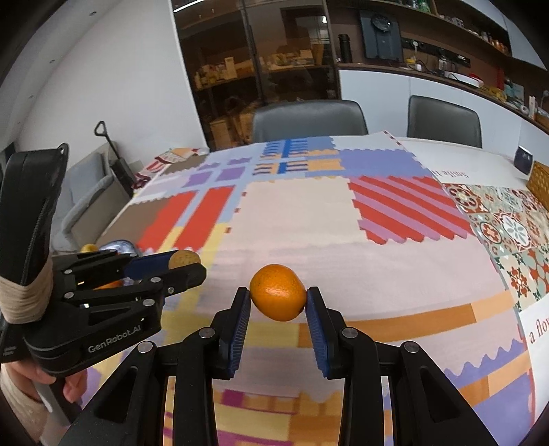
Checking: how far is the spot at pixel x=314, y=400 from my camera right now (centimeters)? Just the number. 12.9
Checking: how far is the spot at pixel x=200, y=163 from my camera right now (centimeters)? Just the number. 56.2
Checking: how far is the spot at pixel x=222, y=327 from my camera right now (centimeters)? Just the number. 8.1
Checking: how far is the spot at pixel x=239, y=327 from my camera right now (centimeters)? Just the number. 8.5
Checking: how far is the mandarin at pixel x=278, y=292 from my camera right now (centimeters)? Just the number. 11.1
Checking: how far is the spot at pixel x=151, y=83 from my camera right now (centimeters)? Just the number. 110.8
